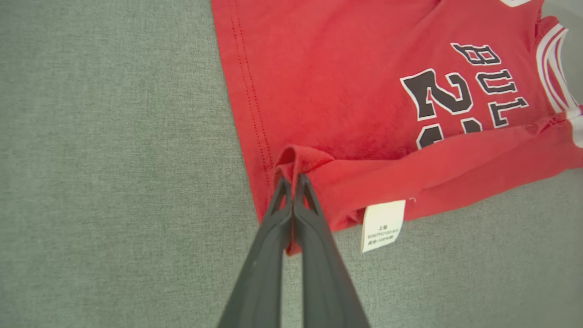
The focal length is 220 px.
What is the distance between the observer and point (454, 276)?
0.179 metres

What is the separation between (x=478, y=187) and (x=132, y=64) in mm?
275

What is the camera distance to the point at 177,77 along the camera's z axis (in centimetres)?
14.0

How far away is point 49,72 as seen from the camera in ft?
0.413

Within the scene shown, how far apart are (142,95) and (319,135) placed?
11.5cm

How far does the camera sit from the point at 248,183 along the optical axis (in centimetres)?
14.2

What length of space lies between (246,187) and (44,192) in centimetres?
11.3

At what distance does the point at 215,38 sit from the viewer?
0.490 feet

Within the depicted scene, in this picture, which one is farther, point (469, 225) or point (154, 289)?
point (469, 225)

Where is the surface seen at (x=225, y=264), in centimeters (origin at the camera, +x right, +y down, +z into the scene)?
(-3.9, 6.6, 13.6)

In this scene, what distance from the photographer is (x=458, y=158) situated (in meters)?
0.145

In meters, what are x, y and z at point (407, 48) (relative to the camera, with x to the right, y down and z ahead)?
(0.101, -0.093, 0.185)

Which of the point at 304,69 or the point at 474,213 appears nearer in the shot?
the point at 304,69

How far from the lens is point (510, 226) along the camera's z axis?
20.0cm

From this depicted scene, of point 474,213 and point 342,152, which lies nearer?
point 342,152

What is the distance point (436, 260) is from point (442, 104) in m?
0.130

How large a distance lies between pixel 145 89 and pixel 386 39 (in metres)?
0.186

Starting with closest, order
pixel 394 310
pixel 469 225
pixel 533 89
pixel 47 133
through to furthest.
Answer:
pixel 47 133, pixel 394 310, pixel 469 225, pixel 533 89

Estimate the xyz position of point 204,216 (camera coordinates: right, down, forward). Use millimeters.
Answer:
(-52, 36, 135)

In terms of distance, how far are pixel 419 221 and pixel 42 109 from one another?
0.866 ft

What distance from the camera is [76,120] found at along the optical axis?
126 mm

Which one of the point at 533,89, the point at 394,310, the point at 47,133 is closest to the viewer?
the point at 47,133

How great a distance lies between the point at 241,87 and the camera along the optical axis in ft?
0.475
